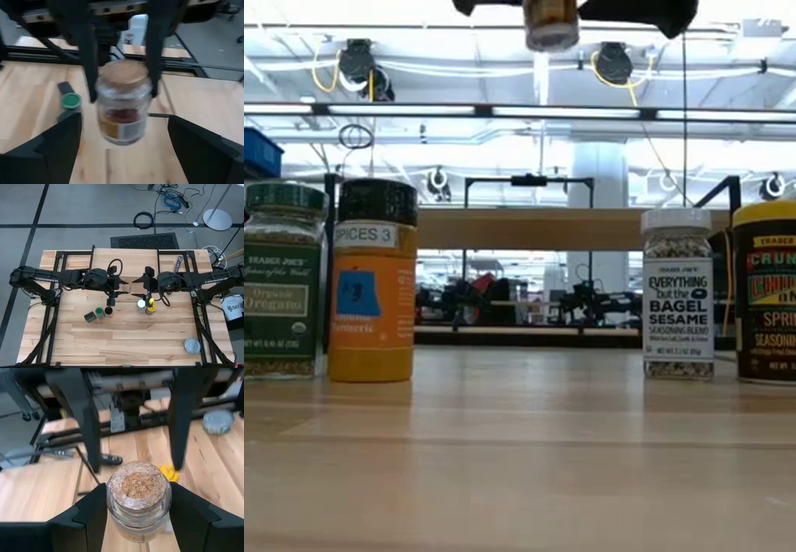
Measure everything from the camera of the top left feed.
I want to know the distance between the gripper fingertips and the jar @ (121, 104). 12 mm.
